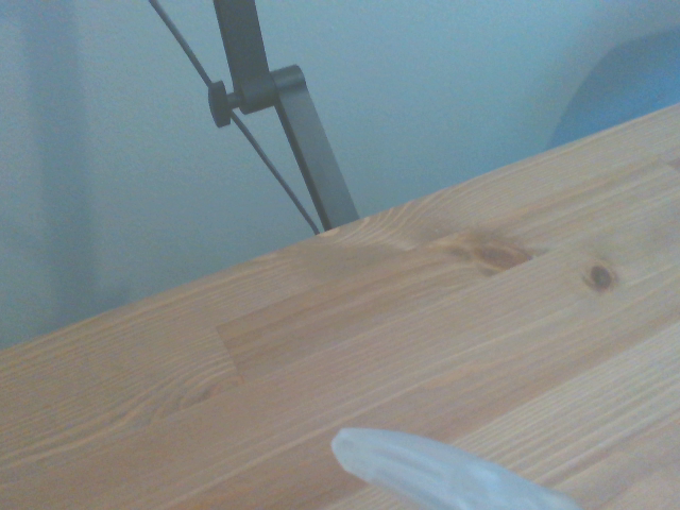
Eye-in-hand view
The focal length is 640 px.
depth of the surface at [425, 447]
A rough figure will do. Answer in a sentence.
It's roughly 32 cm from the lens.

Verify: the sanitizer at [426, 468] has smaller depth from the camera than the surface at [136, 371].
yes

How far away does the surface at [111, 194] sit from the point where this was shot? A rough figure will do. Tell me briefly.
Depth: 81 cm.

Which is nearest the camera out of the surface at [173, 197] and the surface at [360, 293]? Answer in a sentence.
That's the surface at [360, 293].

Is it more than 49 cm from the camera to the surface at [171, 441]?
no

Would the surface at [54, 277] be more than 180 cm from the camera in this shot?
no

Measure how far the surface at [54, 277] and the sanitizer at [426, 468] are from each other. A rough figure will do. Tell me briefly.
About 69 cm apart.

